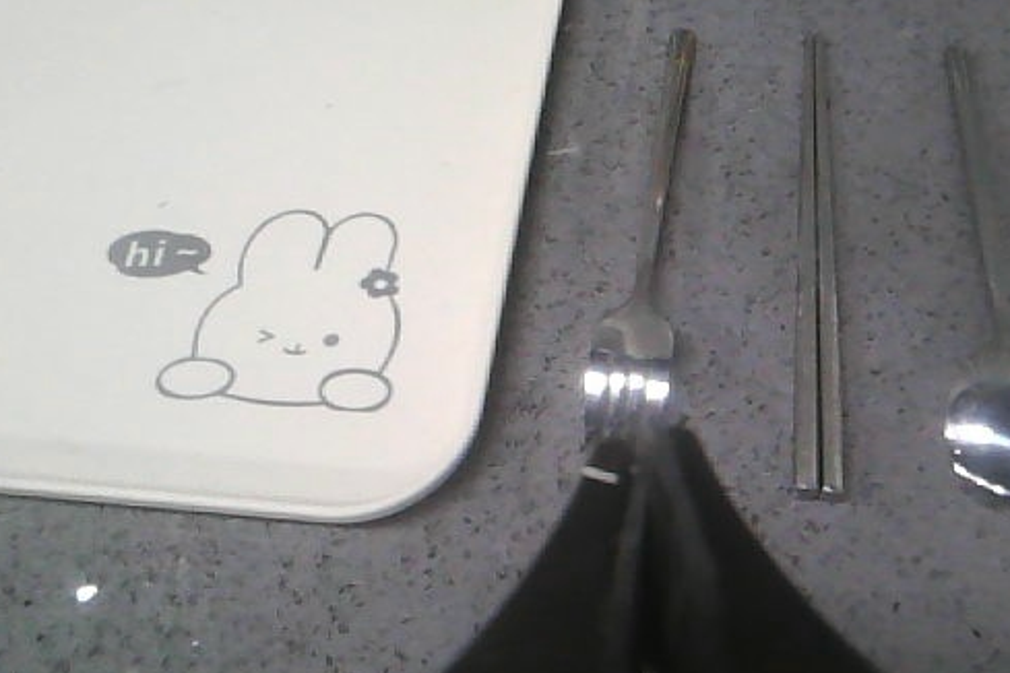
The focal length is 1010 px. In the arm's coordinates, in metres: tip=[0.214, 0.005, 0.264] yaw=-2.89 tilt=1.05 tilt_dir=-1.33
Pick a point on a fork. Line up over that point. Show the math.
Fork: at (628, 370)
Spot straight below the gripper: below the image
Offset right in the image: about -0.004 m
Offset up in the image: about 0.110 m
Image right, in the arm's axes = (cos(yaw), sin(yaw)) = (cos(-2.89), sin(-2.89)) = (-0.969, -0.249)
Image up, in the arm's axes = (-sin(yaw), cos(yaw)) = (0.249, -0.969)
Move = offset right * image right + offset up * image up = -0.004 * (-0.969, -0.249) + 0.110 * (0.249, -0.969) = (0.031, -0.106) m
New position = tip + move = (0.214, 0.005) + (0.031, -0.106) = (0.245, -0.101) m
Length of the move = sqrt(0.031^2 + (-0.106)^2) = 0.110 m
Already lined up (within 0.02 m)? 0.110 >= 0.02, so no
